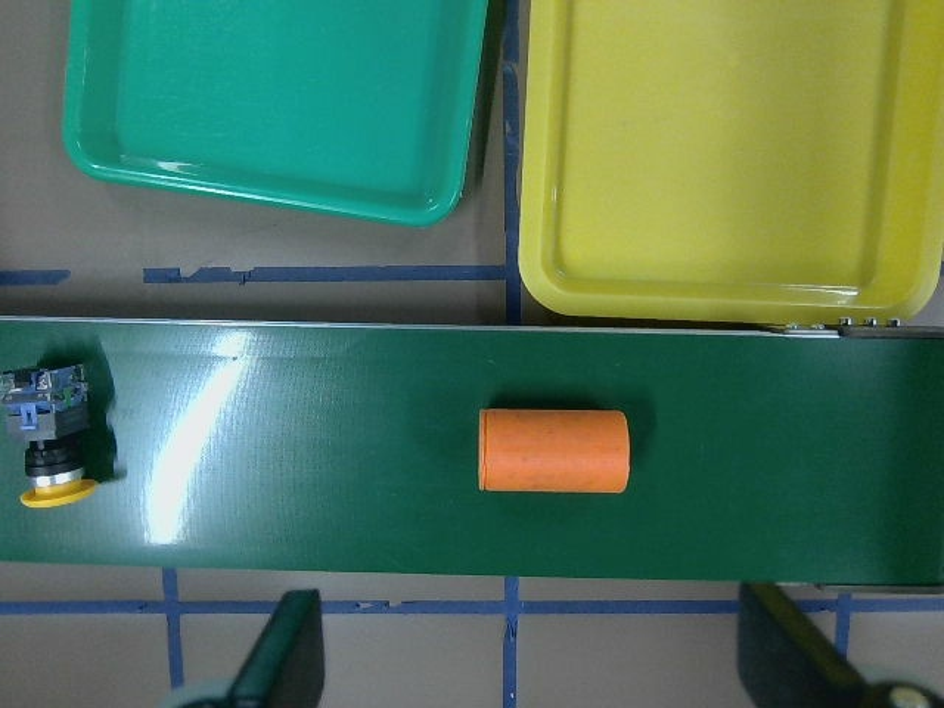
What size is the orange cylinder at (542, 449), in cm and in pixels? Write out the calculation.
Actual size: about 8.1 cm
Endpoints: (479, 449), (628, 451)
Size in pixels = sqrt((628 - 479)^2 + (451 - 449)^2) = 149 px
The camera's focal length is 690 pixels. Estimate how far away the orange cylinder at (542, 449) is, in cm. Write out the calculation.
Distance from the camera = focal length * actual size / size in pixels = 690 * 8.1 / 149 = 37.5 cm
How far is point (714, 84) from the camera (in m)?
0.439
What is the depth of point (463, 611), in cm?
48.8
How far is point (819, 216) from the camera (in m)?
0.449
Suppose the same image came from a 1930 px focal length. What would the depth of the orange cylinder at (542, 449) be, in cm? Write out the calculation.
Distance from the camera = focal length * actual size / size in pixels = 1930 * 8.1 / 149 = 104.9 cm
